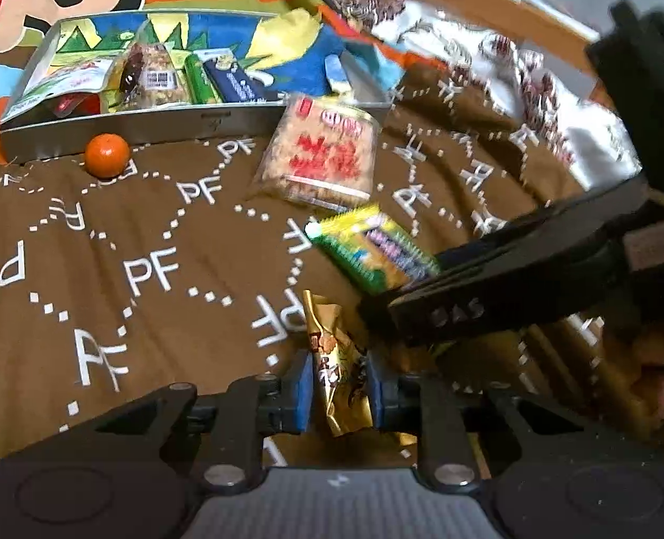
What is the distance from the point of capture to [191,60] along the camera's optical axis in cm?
35.2

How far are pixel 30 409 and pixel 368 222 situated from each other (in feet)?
0.70

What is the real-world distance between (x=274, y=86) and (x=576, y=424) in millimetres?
406

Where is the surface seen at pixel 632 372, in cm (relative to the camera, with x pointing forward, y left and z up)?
(12.6, -12.7, -4.4)

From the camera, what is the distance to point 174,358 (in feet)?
0.53

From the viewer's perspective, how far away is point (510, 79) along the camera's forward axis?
0.42 meters

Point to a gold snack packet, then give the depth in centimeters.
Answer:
[337, 375], 14.3 centimeters

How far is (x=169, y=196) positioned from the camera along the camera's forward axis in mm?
231

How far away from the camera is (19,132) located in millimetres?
212

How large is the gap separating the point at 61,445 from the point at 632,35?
6.57 inches

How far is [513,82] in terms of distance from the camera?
409 mm

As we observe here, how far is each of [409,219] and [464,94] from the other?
0.20 metres

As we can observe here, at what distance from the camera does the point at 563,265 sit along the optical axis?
0.10m

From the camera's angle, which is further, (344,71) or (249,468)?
(344,71)

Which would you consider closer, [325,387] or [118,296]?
[325,387]

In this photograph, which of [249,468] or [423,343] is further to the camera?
[423,343]

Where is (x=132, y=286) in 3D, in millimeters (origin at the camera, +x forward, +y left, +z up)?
(181, 101, -9)

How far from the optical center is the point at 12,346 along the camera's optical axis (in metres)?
0.12

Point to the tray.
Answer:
(142, 128)
